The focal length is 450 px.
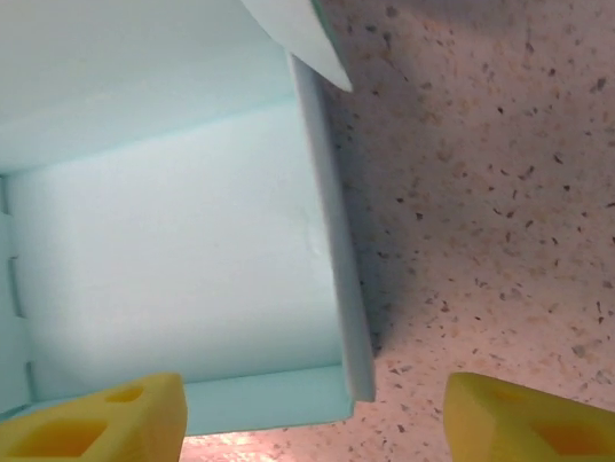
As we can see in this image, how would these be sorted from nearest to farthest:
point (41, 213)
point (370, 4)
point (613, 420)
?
point (613, 420)
point (370, 4)
point (41, 213)

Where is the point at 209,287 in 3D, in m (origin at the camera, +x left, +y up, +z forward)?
(0.038, -0.022, 0.173)

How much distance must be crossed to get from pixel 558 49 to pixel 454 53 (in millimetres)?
33

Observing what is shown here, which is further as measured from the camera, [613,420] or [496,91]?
[496,91]

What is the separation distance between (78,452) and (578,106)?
163 mm

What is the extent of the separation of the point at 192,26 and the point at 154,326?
0.379ft

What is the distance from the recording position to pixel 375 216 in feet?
0.520

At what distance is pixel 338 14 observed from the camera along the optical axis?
162 millimetres

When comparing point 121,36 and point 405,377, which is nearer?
point 121,36

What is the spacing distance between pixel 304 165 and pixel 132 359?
4.10 inches

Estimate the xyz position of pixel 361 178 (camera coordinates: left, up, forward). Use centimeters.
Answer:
(-1.9, 1.9, 16.0)

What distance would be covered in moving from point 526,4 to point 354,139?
71 mm

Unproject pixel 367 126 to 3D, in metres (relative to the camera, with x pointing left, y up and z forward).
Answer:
(-0.021, 0.037, 0.159)

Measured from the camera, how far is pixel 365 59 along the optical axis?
0.523 ft

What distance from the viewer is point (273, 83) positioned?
151mm

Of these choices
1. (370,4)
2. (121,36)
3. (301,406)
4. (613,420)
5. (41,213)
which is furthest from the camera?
(41,213)

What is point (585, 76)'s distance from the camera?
0.468 feet

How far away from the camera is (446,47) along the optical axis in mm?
153

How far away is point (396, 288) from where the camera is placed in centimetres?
15.6

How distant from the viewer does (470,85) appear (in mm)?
151

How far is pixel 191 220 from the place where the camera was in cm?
17.5

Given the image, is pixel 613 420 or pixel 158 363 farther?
pixel 158 363

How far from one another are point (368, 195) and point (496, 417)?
0.322ft
